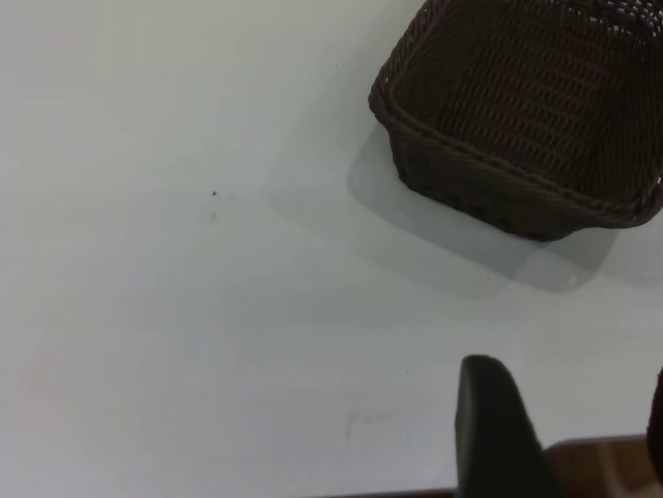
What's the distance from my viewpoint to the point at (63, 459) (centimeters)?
approx. 40.6 centimeters
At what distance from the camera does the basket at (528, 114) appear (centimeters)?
approx. 52.4 centimeters
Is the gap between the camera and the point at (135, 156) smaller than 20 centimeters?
no
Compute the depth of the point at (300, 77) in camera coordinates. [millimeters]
approx. 548 millimeters
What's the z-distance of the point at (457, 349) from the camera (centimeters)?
approx. 43.9 centimeters
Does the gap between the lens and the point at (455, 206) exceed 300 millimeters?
yes
